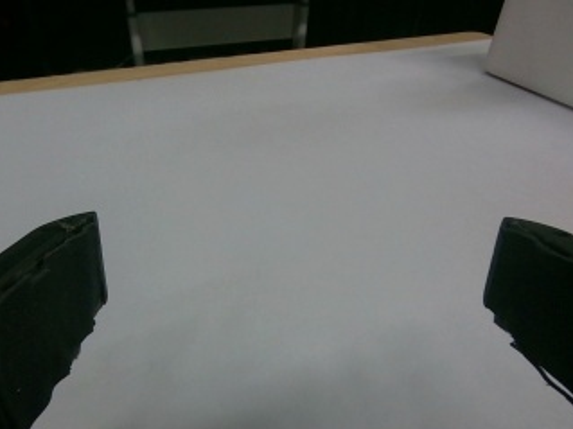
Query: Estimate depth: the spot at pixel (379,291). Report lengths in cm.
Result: 20.0 centimetres, roughly.
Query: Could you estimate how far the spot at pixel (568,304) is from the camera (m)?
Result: Roughly 0.073 metres from the viewpoint.
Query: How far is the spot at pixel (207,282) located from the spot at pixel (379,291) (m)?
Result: About 0.087 metres apart.
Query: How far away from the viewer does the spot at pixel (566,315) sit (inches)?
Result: Roughly 2.9 inches from the viewpoint.
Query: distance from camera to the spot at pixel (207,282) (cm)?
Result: Close to 19.4 centimetres.
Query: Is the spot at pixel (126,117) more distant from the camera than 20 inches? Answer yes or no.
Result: no
